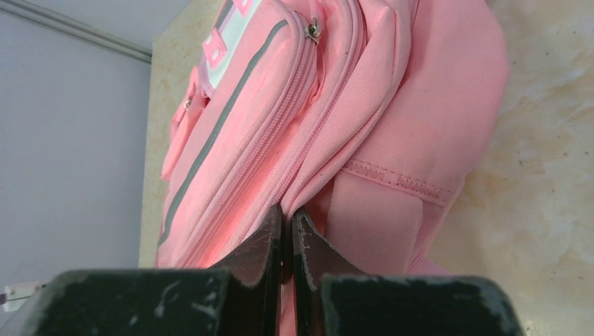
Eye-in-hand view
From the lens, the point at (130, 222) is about 75 cm away.
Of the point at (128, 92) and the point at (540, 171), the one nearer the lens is the point at (540, 171).
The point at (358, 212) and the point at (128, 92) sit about 85 cm from each other.
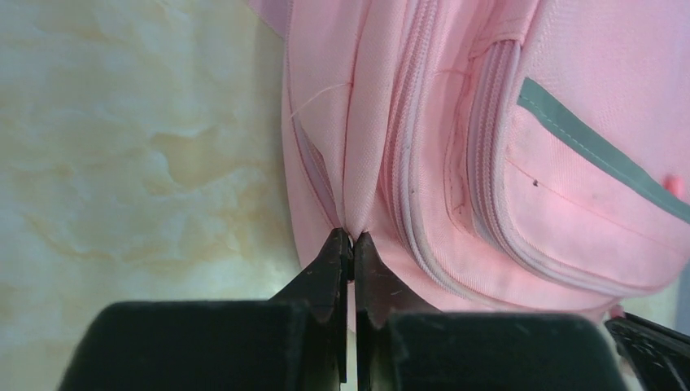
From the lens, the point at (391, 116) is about 12 cm away.
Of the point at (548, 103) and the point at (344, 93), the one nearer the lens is the point at (344, 93).
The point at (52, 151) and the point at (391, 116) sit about 14 cm from each other.
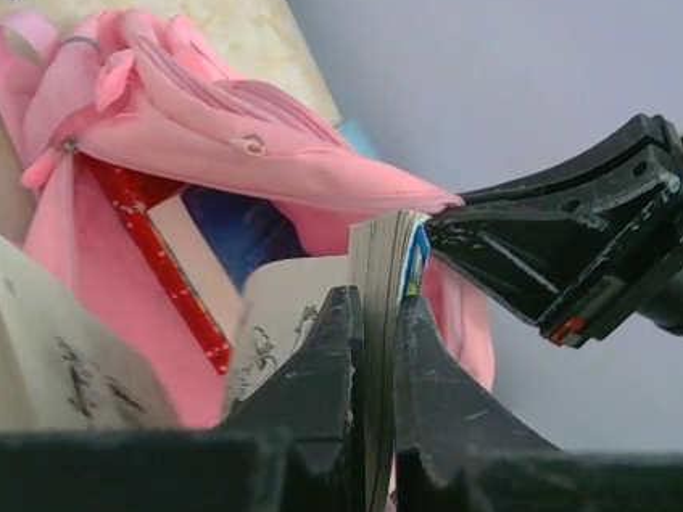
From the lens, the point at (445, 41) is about 89 cm away.
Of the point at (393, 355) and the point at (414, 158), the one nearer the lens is the point at (393, 355).
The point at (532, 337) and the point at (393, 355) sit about 84 cm from each other.
